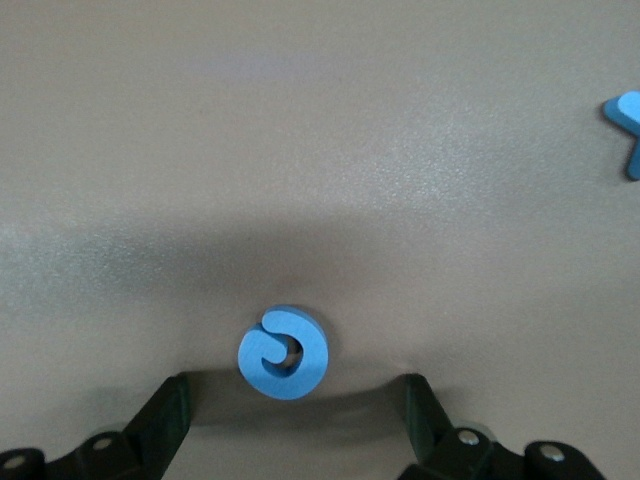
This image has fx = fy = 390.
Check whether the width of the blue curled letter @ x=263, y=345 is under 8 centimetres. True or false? True.
